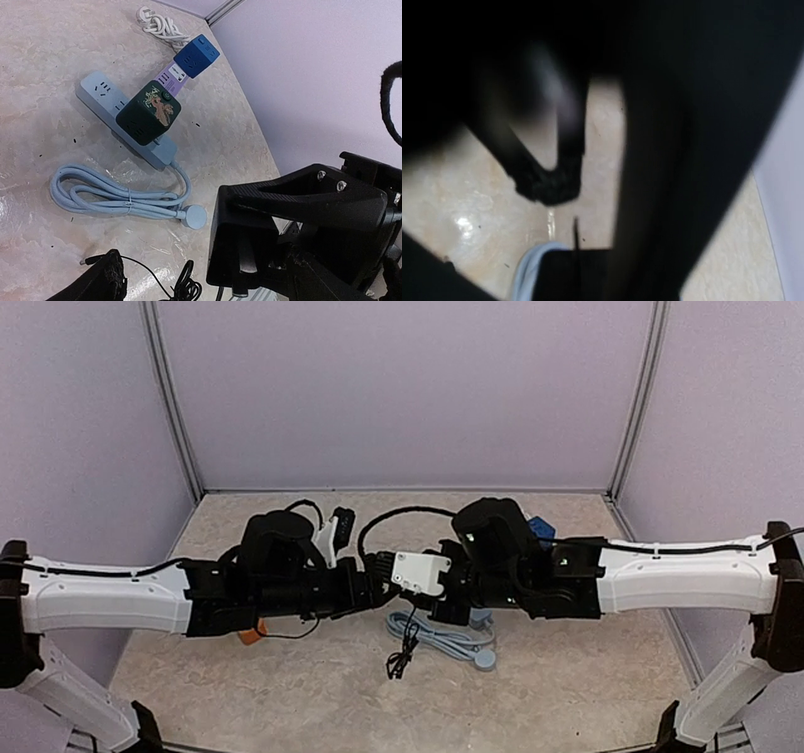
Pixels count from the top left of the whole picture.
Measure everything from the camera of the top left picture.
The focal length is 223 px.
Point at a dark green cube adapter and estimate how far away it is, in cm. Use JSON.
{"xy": [148, 113], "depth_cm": 24.8}
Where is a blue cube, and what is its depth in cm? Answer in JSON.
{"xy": [196, 55], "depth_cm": 39.1}
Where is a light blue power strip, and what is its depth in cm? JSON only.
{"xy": [101, 100], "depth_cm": 27.2}
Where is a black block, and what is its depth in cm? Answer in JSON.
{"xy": [248, 241], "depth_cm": 8.6}
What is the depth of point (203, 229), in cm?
35.4
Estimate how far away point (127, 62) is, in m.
0.365
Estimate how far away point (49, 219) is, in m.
0.198
